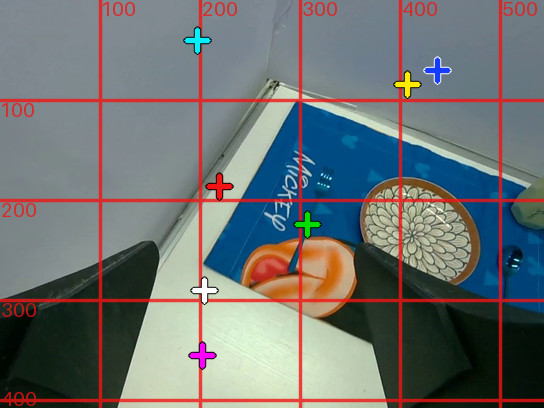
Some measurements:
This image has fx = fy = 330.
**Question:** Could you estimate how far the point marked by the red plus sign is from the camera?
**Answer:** Roughly 0.603m from the viewpoint.

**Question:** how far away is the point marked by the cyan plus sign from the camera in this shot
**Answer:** Somewhere near 0.436m.

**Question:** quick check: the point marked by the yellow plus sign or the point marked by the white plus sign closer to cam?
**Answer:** The point marked by the white plus sign, I think.

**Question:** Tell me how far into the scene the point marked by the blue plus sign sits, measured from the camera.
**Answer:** Roughly 0.599m.

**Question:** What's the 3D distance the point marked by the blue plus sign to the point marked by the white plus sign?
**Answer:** Looks like 0.562m.

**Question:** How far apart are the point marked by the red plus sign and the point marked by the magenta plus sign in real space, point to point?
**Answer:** Looks like 0.282m.

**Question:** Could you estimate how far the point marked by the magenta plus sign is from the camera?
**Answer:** I'd say 0.470m.

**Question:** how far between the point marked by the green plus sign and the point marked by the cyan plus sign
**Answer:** ~0.326m

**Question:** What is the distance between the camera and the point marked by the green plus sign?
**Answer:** The depth is 0.570m.

